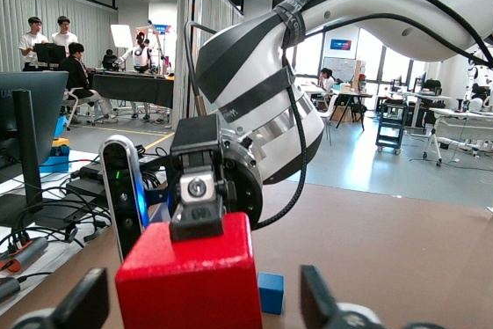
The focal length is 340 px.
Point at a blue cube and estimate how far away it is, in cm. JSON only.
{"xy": [270, 293], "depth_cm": 62.5}
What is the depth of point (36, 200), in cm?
94.0
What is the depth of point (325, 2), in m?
0.414
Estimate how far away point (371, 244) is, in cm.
93.2
